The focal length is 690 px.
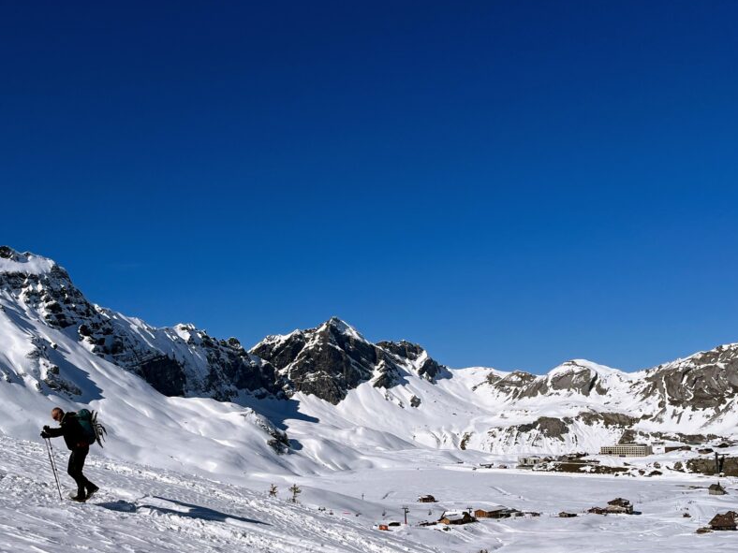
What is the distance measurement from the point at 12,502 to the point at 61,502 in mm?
1155

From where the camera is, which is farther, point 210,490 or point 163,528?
point 210,490

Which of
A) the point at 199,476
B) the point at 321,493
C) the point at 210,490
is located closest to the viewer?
the point at 210,490

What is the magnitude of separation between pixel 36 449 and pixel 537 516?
3773cm

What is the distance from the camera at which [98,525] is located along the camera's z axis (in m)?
10.9

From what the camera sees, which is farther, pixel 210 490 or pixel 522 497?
pixel 522 497

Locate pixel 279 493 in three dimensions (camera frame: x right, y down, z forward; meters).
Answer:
(-6.80, 16.53, 50.23)

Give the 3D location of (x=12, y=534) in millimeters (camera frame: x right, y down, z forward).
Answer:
(-5009, 3644, 8854)

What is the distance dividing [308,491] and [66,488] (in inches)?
1470

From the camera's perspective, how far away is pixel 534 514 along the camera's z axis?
51516mm

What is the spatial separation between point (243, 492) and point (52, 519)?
10.5 metres

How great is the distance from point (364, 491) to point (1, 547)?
218 feet

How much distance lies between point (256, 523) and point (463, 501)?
174ft

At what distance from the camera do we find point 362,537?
636 inches

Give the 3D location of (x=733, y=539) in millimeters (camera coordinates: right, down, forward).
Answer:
(16802, 12407, 33336)

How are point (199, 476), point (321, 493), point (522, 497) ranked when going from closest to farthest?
point (199, 476) < point (321, 493) < point (522, 497)

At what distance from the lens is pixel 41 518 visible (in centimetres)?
1043

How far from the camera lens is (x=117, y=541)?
995 cm

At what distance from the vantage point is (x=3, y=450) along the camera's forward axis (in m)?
17.7

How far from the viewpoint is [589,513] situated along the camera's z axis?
5047 cm

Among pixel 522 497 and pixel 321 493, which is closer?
pixel 321 493

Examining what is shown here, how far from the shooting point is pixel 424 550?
16780mm

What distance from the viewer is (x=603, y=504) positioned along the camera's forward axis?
6256 centimetres
